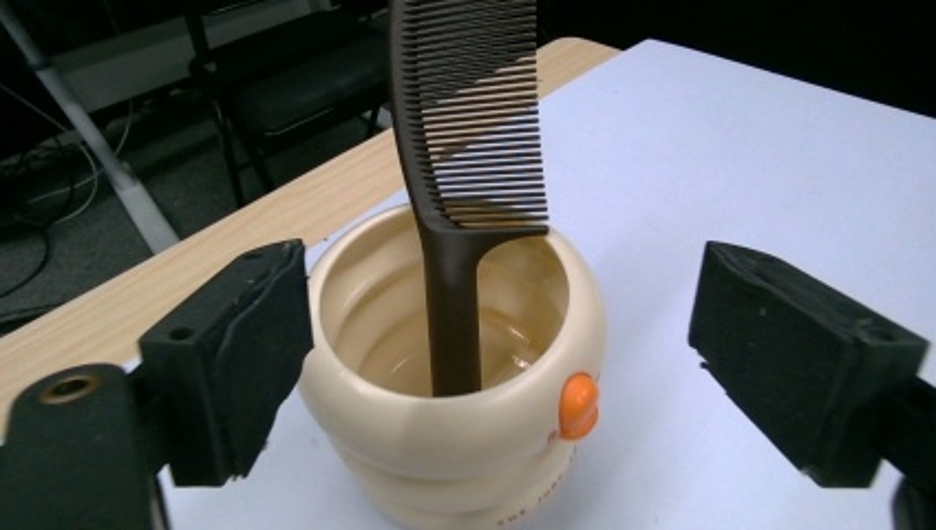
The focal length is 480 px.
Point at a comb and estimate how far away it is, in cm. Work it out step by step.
Position in the image: (469, 122)
Edges: (411, 199), (544, 192)
Span in the image = sqrt((544 - 411)^2 + (199 - 192)^2) = 133 px
Physical span ≈ 4.5 cm
Depth = focal length * physical span / span in the image = 480 * 4.5 / 133 = 16.2 cm
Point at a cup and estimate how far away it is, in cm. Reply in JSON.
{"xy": [442, 453], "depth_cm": 13.0}
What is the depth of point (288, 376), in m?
0.086
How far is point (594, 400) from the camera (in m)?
0.134
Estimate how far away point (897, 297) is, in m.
0.259
